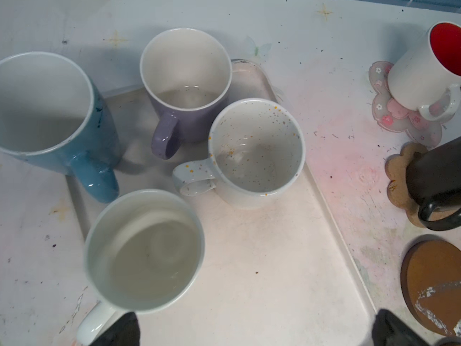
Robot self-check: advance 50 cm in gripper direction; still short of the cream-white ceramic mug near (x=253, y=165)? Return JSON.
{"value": false}
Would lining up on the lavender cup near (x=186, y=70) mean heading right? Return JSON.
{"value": false}
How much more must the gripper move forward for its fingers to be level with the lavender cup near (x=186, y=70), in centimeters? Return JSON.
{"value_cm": 26.1}
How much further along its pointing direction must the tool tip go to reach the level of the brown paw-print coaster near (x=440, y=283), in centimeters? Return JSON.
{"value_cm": 15.5}
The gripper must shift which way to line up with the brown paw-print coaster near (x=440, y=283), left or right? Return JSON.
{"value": "right"}
